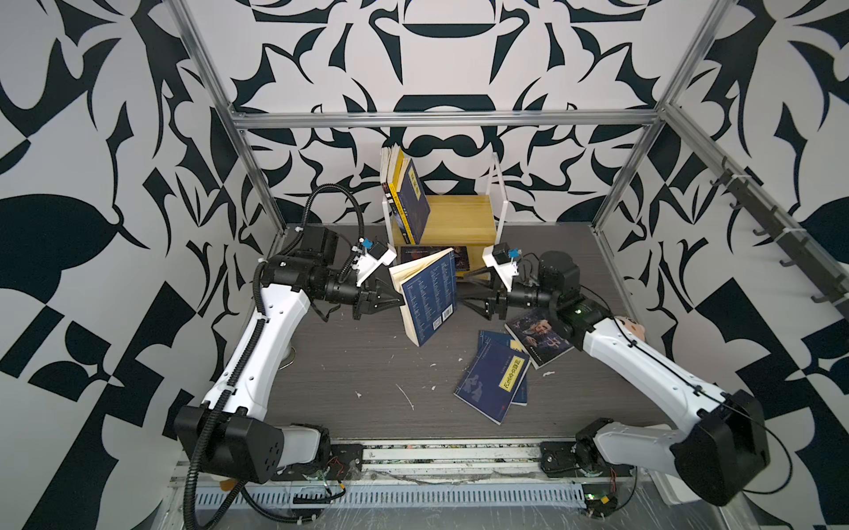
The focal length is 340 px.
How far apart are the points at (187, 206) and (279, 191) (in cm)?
39.5
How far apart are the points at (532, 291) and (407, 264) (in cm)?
24.5
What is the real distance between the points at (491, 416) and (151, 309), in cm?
77.8
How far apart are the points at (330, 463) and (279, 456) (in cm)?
32.8
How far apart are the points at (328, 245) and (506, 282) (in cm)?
34.1
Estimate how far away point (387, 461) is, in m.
0.77
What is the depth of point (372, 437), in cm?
79.0
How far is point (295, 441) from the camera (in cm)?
56.5
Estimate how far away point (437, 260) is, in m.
0.64
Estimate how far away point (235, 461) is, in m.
0.40
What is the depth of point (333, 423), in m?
0.82
